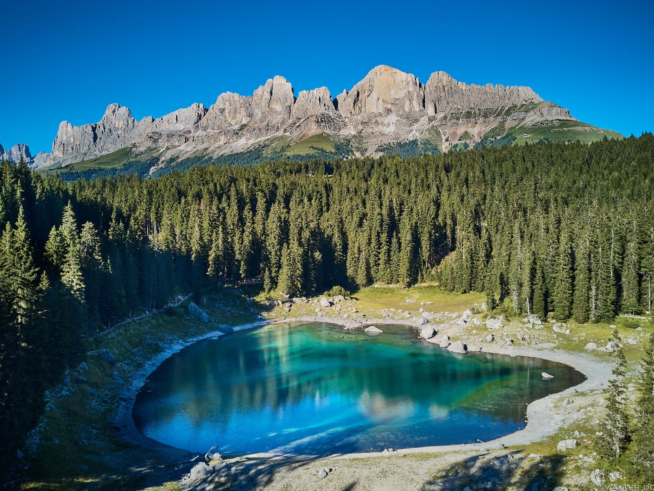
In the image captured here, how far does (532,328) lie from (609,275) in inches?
607

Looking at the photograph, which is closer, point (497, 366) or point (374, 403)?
point (374, 403)

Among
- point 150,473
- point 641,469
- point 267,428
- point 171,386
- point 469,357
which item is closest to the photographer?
point 641,469

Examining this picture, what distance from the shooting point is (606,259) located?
78.4m

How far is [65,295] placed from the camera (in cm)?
5008

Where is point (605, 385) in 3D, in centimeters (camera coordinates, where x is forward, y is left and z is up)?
(5169, -3093, -1560)

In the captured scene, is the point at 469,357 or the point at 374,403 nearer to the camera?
the point at 374,403

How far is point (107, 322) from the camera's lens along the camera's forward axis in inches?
2730

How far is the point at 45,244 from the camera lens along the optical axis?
6731 cm

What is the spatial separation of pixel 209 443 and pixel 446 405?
25.5 meters

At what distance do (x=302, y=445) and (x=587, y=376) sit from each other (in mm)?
37896

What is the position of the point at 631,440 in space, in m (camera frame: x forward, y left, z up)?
(32.58, -21.35, -13.67)

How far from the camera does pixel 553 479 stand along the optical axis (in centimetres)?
3079

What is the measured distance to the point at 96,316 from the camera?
2447 inches

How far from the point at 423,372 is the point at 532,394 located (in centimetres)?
1509

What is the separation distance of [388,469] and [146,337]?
5349 centimetres

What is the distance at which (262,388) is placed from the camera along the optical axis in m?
58.5

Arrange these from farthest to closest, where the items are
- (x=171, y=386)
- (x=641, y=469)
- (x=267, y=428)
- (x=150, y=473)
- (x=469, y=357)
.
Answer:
(x=469, y=357) → (x=171, y=386) → (x=267, y=428) → (x=150, y=473) → (x=641, y=469)

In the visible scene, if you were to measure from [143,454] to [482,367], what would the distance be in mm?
45858

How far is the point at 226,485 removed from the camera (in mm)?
32310

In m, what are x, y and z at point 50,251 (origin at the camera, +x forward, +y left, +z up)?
(60.12, 36.58, -0.76)

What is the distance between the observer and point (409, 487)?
31777 mm

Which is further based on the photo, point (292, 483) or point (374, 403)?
point (374, 403)
